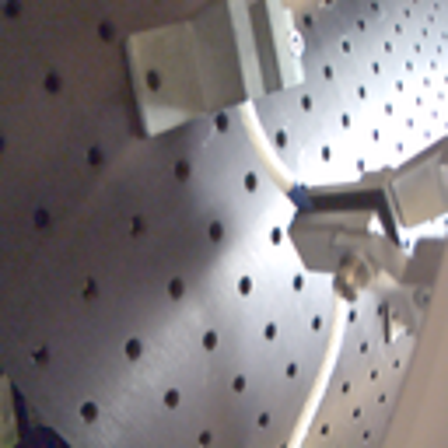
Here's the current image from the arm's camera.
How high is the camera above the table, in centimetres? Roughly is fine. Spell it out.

Twelve centimetres.

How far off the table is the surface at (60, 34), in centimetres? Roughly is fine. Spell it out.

Zero centimetres.

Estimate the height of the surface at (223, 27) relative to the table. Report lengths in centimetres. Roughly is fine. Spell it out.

Two centimetres.

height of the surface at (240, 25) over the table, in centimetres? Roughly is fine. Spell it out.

Three centimetres.

